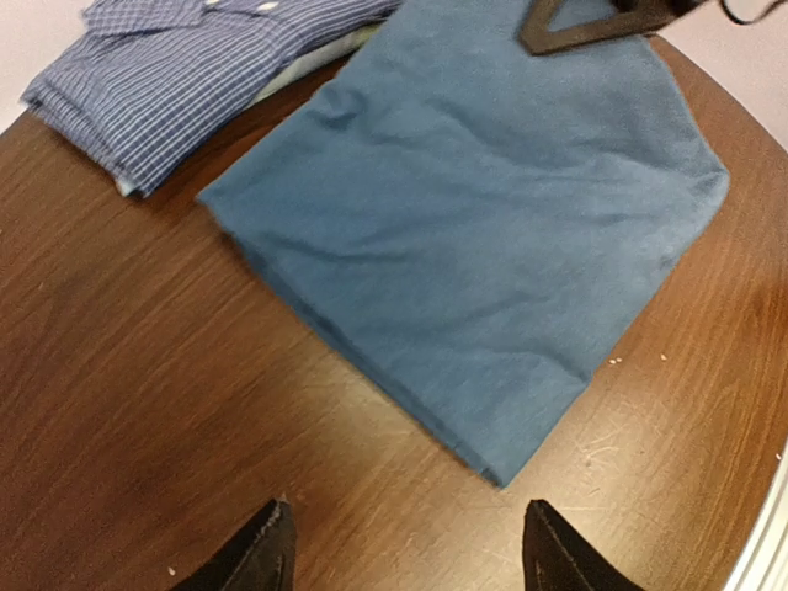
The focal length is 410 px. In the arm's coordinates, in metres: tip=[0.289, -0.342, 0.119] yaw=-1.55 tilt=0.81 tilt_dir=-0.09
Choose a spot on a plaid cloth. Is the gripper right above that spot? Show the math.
Plaid cloth: pixel (160, 73)
Going straight down, the gripper lands at: (383, 494)
Error right in the picture ≈ -0.157 m
Error up in the picture ≈ 0.234 m
Picture right, in the arm's axes = (cos(yaw), sin(yaw)) = (cos(-1.55), sin(-1.55)) = (0.021, -1.000)
Picture up, in the arm's axes = (-sin(yaw), cos(yaw)) = (1.000, 0.021)
Move = error right · picture right + error up · picture up = -0.157 · (0.021, -1.000) + 0.234 · (1.000, 0.021) = (0.231, 0.162) m
Goal = tip + move = (0.289, -0.342) + (0.231, 0.162) = (0.520, -0.180) m
Length of the move = √(0.231² + 0.162²) = 0.282 m
Lined up (within 0.02 m)? 0.282 ≥ 0.02, so no
